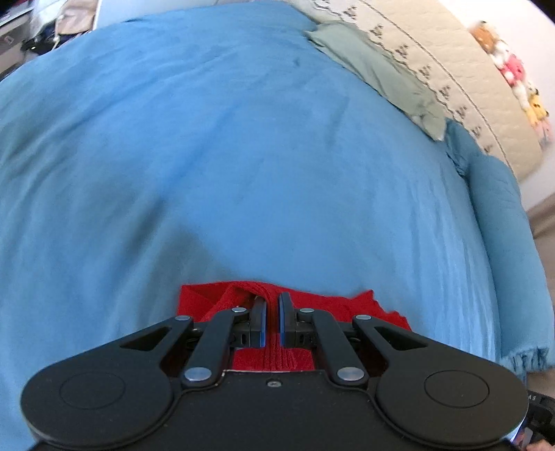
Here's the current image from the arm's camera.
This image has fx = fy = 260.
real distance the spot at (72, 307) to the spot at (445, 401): 19.3 cm
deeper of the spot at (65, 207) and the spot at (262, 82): the spot at (262, 82)
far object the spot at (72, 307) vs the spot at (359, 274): the spot at (359, 274)
